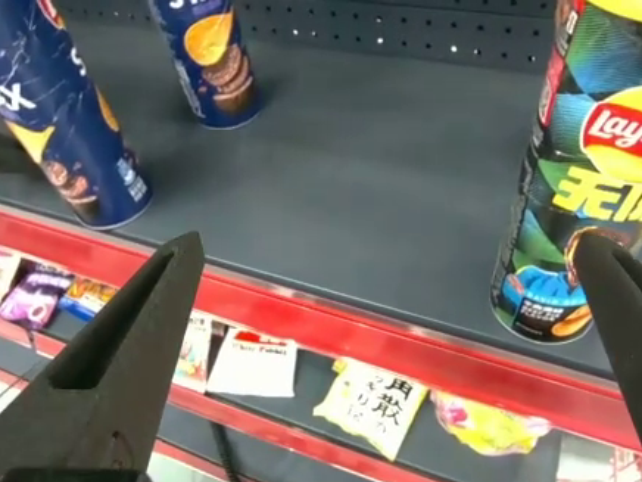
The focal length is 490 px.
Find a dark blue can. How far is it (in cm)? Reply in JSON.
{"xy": [5, 37], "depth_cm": 25.6}
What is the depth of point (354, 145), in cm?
41.9
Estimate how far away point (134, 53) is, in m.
0.56
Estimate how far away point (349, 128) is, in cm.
43.4
